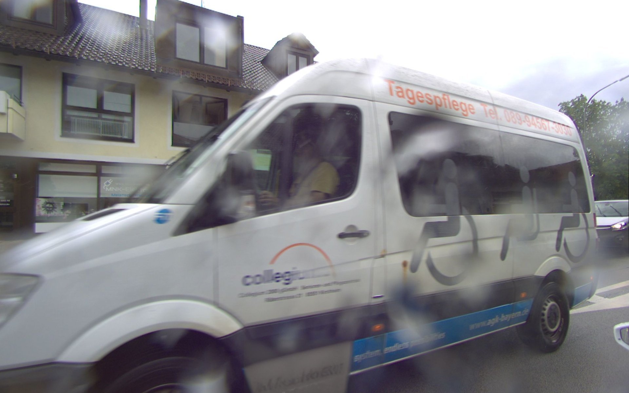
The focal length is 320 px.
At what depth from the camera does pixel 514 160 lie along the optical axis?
3.32 metres

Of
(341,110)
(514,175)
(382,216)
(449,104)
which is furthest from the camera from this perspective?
(514,175)

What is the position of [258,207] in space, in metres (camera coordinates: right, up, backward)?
(-0.36, -0.05, -2.03)

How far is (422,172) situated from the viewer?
2.57 meters

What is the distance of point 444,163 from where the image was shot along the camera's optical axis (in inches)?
104

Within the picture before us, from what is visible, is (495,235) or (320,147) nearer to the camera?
(320,147)

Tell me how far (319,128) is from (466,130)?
1398 mm

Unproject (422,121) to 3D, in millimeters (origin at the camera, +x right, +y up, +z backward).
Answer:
(821, 578, -2522)

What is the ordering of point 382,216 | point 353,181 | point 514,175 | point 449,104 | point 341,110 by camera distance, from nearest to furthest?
point 353,181, point 382,216, point 341,110, point 449,104, point 514,175

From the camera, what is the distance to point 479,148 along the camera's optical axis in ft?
9.93

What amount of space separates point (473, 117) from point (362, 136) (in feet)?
4.38

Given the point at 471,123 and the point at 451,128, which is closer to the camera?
the point at 451,128

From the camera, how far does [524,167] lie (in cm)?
328

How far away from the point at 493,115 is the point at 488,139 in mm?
233

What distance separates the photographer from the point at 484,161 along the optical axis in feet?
9.63

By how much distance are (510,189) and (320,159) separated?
202 cm

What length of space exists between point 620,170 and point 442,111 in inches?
1249

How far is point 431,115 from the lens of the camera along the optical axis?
2.67m

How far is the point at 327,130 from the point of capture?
86.8 inches

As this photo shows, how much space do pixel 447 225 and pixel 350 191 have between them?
40.0 inches

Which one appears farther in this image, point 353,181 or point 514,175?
point 514,175

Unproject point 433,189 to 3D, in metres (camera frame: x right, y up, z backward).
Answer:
(0.92, 0.07, -2.56)

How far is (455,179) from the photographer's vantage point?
2.62m
